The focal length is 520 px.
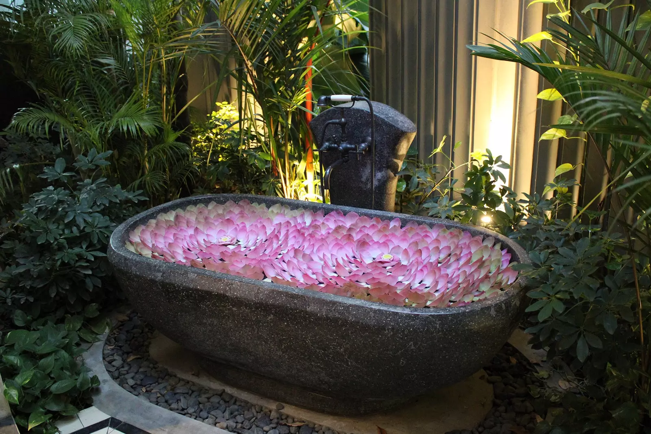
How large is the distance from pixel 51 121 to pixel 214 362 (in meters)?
1.61

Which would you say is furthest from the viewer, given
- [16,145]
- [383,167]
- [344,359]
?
[16,145]

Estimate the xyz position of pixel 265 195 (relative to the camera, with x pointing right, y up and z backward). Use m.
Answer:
(-0.38, 0.14, -3.26)

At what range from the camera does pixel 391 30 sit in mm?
3012

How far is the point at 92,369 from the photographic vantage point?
216 cm

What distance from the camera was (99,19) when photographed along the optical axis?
2.88 m

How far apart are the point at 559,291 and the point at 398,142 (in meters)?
1.18

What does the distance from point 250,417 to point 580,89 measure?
1.51 meters

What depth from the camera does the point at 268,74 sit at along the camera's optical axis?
9.50ft

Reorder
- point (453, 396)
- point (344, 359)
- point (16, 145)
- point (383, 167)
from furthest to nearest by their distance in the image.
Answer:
point (16, 145), point (383, 167), point (453, 396), point (344, 359)

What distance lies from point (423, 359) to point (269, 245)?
2.83 feet

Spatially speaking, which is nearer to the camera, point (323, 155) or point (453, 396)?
point (453, 396)

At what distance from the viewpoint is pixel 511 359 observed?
6.98 ft

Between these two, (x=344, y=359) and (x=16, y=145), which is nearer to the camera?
(x=344, y=359)

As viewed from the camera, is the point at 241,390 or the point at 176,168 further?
the point at 176,168

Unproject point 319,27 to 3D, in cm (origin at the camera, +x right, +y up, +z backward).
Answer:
(-3, 89, -244)

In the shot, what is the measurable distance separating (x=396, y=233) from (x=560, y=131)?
2.41ft

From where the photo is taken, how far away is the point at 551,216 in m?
2.22

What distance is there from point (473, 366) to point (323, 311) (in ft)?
1.52

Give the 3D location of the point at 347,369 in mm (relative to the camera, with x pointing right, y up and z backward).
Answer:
(65, -453, -1541)

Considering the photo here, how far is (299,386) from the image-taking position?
1.83 metres

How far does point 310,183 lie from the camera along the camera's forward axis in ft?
10.3

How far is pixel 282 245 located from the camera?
2092 millimetres
